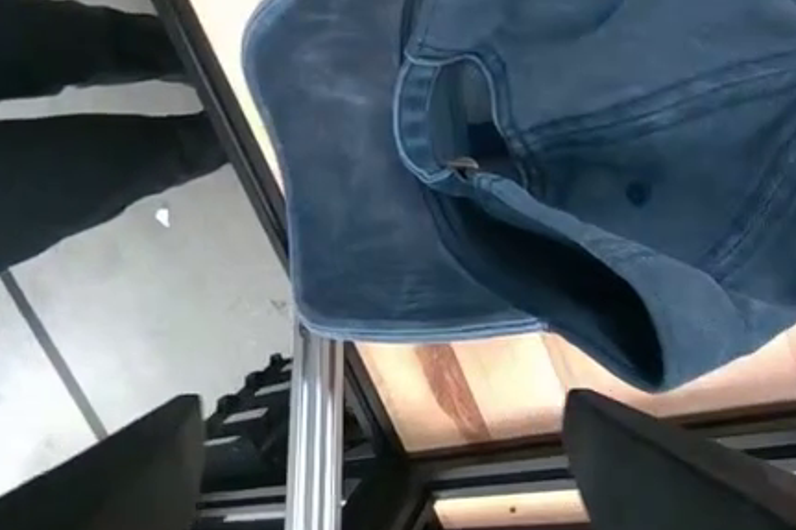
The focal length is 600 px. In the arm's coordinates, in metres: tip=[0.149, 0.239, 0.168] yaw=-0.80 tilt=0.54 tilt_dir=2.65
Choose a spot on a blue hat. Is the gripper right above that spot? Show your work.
Blue hat: at (567, 152)
Going straight down, the gripper lands at: (548, 226)
Offset right in the picture ≈ -0.005 m (measured in the arm's xy plane; from this camera angle, the point appears right of the landing spot)
Offset up in the picture ≈ 0.015 m
Picture right, in the arm's axes = (cos(yaw), sin(yaw)) = (cos(-0.80), sin(-0.80)) = (0.697, -0.717)
Picture up, in the arm's axes = (-sin(yaw), cos(yaw)) = (0.717, 0.697)
Move = offset right × picture right + offset up × picture up = -0.005 × (0.697, -0.717) + 0.015 × (0.717, 0.697) = (0.007, 0.014) m
Target = tip + move = (0.149, 0.239) + (0.007, 0.014) = (0.156, 0.253) m
Length of the move = √(0.007² + 0.014²) = 0.016 m
Lined up (within 0.02 m)? 0.016 < 0.02, so yes
